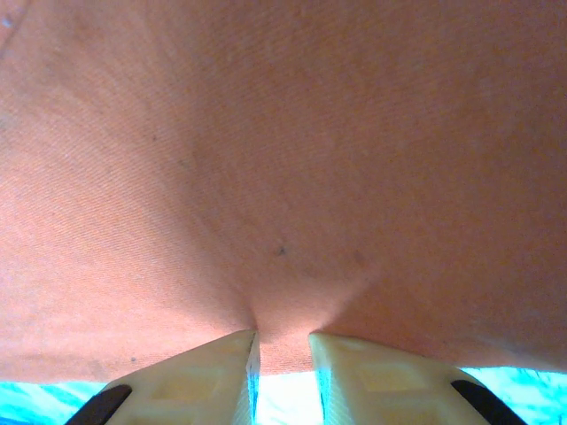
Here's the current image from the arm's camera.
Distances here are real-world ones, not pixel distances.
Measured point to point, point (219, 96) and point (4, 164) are 0.06 m apart.
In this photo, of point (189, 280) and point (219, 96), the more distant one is point (189, 280).
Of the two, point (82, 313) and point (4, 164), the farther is point (82, 313).
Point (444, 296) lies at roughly 0.07 m from the camera.
